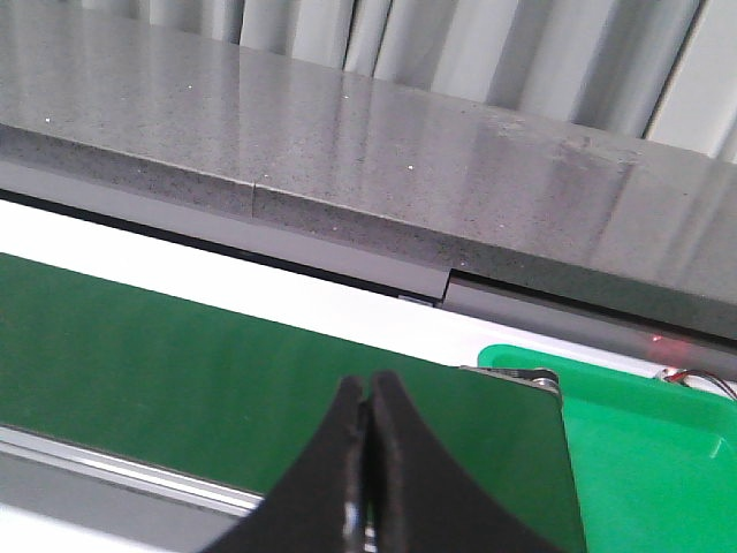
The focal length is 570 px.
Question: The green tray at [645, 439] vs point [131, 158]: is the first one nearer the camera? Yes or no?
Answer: yes

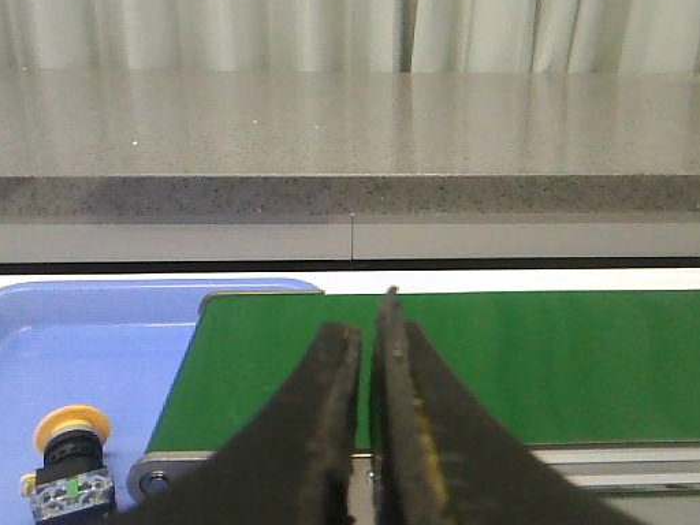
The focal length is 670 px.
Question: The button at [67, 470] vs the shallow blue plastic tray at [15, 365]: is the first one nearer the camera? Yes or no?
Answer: yes

